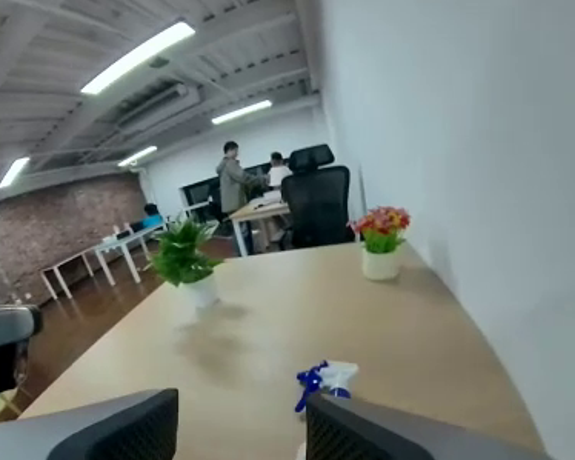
### Find the distance between the spot at pixel (228, 186) and the camera. I need it in feet.
12.9 ft, roughly.

### How far back is the spot at pixel (151, 180) relative to the spot at pixel (129, 117), as seen by the camera in feet?
Depth difference is 9.7 ft.

### Which is further into the scene, the spot at pixel (323, 173) or the spot at pixel (79, 260)?
The more distant is the spot at pixel (79, 260).

### Estimate the distance from the camera to the spot at pixel (237, 345). I need it in feet.
1.8 ft.

### How far away does the spot at pixel (418, 373) sit from the point where this was shot in feet?
Maybe 1.3 ft.

